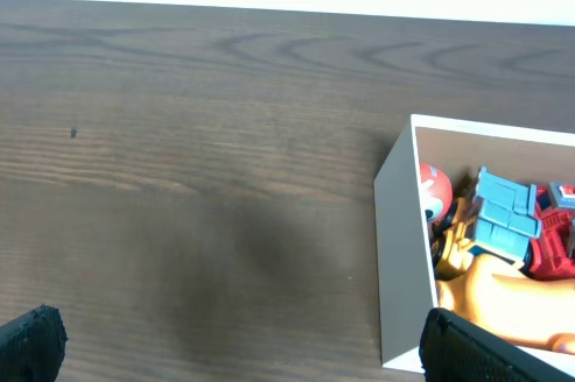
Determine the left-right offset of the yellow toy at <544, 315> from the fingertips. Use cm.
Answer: right: 20.1 centimetres
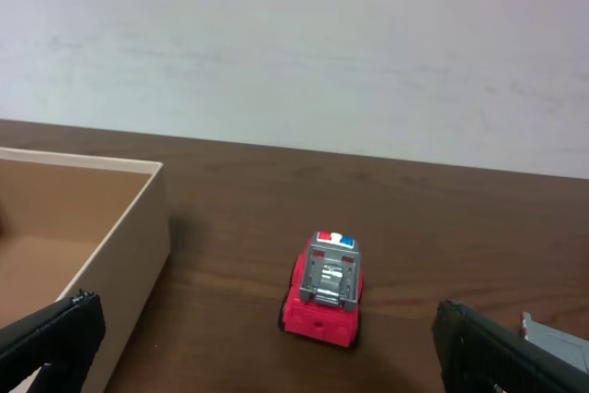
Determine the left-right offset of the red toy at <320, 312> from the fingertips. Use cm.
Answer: right: 3.8 centimetres
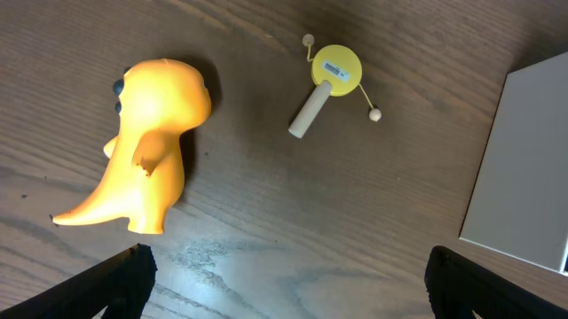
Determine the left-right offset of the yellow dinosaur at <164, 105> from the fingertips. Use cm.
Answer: left: 9.1 centimetres
